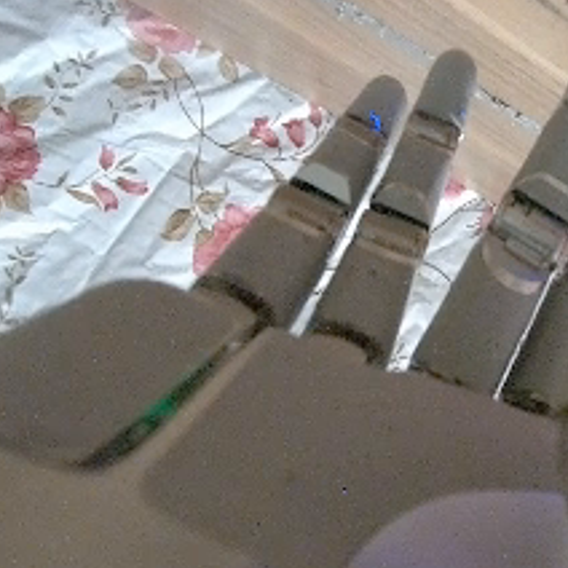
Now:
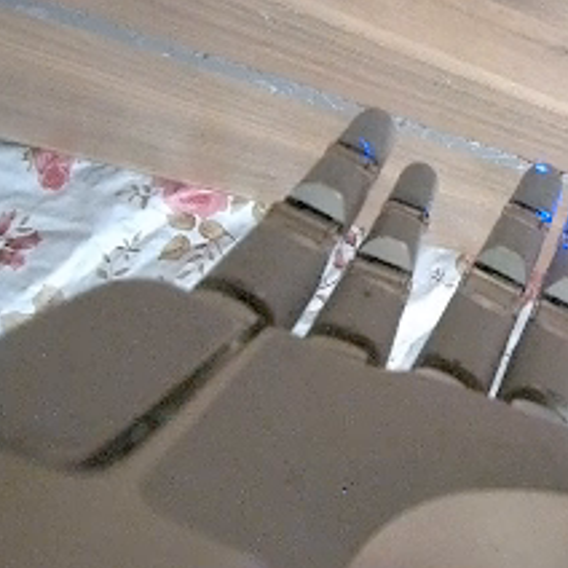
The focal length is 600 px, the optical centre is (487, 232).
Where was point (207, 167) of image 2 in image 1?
[176, 4]
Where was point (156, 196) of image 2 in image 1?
[119, 17]
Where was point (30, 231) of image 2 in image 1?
out of view
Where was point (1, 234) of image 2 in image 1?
out of view
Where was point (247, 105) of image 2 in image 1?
out of view
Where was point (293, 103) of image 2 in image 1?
out of view
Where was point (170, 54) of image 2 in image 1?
out of view
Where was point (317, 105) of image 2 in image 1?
out of view
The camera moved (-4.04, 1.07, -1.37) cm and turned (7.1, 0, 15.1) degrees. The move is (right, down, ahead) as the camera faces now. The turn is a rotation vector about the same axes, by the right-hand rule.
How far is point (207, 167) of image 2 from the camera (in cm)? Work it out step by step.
In image 1: (176, 4)
Lens distortion: small, but non-square pixels can throw off triangulation
Estimated depth ~ 46.5 cm
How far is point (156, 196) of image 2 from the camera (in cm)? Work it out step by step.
In image 1: (119, 17)
Lens distortion: small, but non-square pixels can throw off triangulation
Estimated depth ~ 51.4 cm
